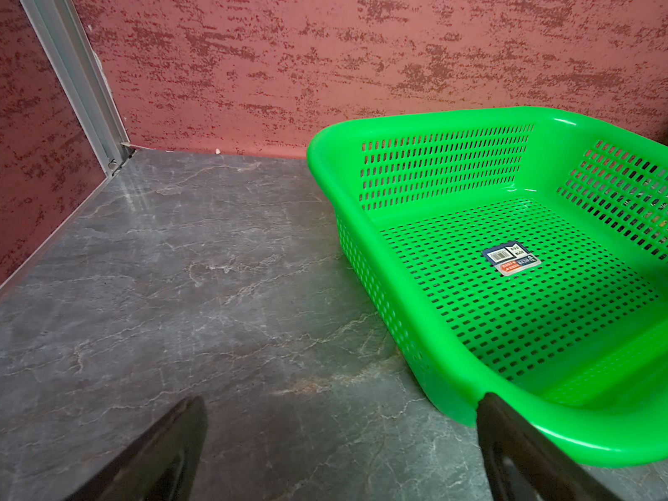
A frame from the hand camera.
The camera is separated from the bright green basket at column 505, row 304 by 25.4 centimeters.
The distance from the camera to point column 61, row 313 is 21.5 centimeters.
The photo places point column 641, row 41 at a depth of 35.2 centimeters.
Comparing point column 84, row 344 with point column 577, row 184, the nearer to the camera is point column 84, row 344.
